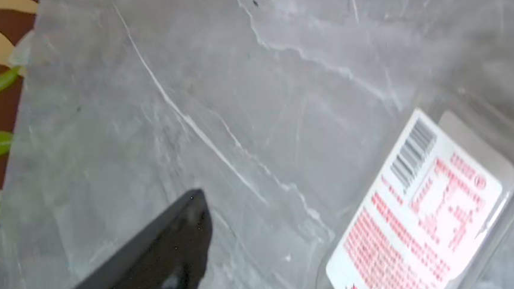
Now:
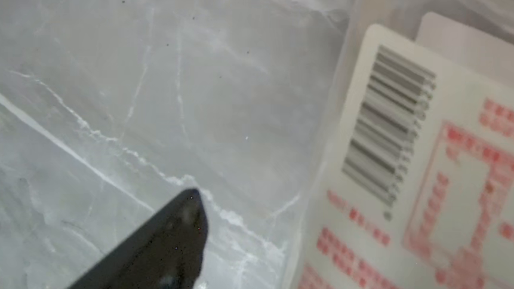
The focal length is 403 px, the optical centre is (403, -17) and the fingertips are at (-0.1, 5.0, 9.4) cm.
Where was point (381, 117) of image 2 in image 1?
[411, 149]
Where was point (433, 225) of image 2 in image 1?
[422, 200]
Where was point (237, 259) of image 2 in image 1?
[313, 239]
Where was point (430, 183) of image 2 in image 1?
[425, 181]
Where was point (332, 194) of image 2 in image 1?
[383, 178]
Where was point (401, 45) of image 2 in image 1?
[426, 120]
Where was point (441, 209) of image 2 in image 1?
[427, 194]
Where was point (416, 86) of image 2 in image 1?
[429, 139]
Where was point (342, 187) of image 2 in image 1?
[388, 175]
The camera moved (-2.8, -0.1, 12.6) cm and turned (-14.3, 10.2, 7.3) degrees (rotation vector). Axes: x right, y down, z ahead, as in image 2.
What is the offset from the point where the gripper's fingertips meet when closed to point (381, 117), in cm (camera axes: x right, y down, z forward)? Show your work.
Match in image 1: (411, 149)
Lens distortion: small, but non-square pixels can throw off triangulation
Estimated depth ≈ 8.1 cm
Right of the camera ≈ -0.4 cm
Down from the camera ≈ 2.5 cm
Offset = (right, down, depth) − fingertips = (-0.4, 2.5, 8.1) − (-0.1, 5.0, 9.4) = (-0.3, -2.5, -1.3) cm
Would closing now pinch that exact spot? no
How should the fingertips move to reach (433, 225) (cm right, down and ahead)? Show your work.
Match in image 1: (422, 200)
Lens distortion: small, but non-square pixels can throw off triangulation
Estimated depth ≈ 7.7 cm
Right of the camera ≈ 0.6 cm
Down from the camera ≈ 4.3 cm
Offset = (right, down, depth) − fingertips = (0.6, 4.3, 7.7) − (-0.1, 5.0, 9.4) = (0.7, -0.7, -1.7) cm
Would closing now pinch that exact spot? maybe
